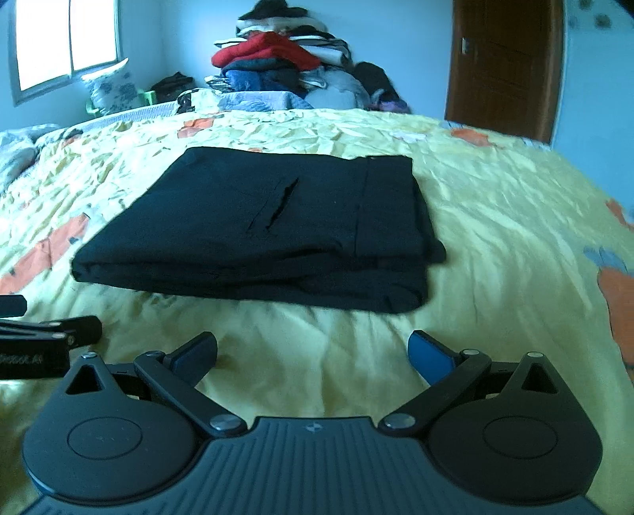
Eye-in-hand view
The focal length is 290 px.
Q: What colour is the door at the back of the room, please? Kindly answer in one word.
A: Brown
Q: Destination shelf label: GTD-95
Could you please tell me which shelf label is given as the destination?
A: GTD-95
Q: What distance separates point column 261, row 72 from point column 364, row 87? [cm] Just the number.
A: 75.3
Q: Say which is nearer to the lens: point column 145, row 277 or point column 174, row 185.
A: point column 145, row 277
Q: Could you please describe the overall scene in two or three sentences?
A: A folded black garment lies on a bed with a yellowish-green patterned cover, in front of a dark two-jawed gripper. Behind it, a tall pile of clothes is stacked near a light blue wall. There is a window on the left and a closed door on the right.
Q: Say whether point column 364, row 87 sits closer to the lens than point column 261, row 72 does.
A: Nope.
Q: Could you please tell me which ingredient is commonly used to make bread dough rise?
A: Yeast
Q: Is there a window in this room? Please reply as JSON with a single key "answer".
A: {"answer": "yes"}
Q: How far does the spot at pixel column 254, row 222 lie from the point of view of this shot? [cm] Just the number.
A: 20.8
